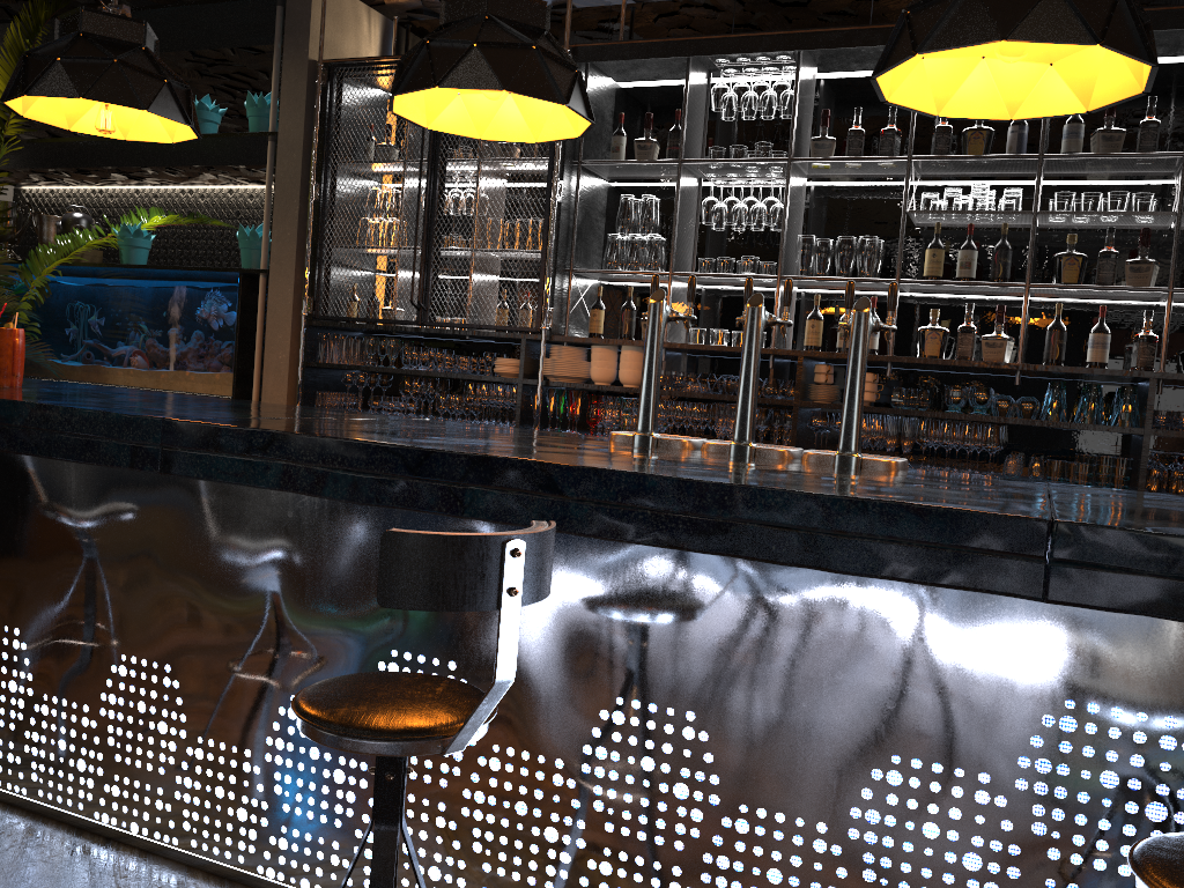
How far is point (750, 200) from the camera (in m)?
5.10
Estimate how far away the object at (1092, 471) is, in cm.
456.8
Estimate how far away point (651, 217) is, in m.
5.50
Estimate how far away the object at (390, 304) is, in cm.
610.6
